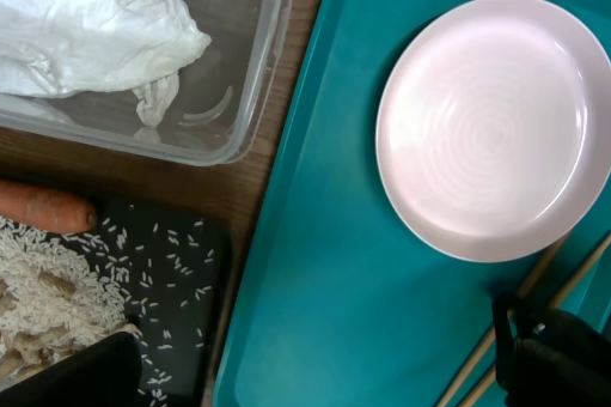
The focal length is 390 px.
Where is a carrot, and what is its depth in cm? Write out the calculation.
Location: (50, 210)
Endpoints: (13, 219), (21, 184)
Apparent size = sqrt((21 - 13)**2 + (219 - 184)**2) = 36 px
Physical size ~ 2.3 cm
Depth = focal length * physical size / apparent size = 390 * 2.3 / 36 = 24.9 cm
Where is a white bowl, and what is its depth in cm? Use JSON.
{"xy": [499, 125], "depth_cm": 29.2}
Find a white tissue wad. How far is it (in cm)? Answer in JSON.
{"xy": [60, 48], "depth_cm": 21.7}
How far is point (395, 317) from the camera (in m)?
0.318
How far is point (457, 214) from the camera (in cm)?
30.2
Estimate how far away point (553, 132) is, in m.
0.298
